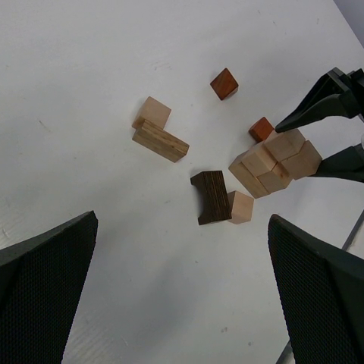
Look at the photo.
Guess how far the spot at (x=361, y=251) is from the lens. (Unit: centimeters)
48 cm

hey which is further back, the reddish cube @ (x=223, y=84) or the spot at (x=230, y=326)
the reddish cube @ (x=223, y=84)

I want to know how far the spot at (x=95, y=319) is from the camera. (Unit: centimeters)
28 cm

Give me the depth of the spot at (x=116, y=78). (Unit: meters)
0.36 m

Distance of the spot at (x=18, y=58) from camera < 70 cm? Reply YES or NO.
YES

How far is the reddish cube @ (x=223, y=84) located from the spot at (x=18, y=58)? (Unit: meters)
0.25 m

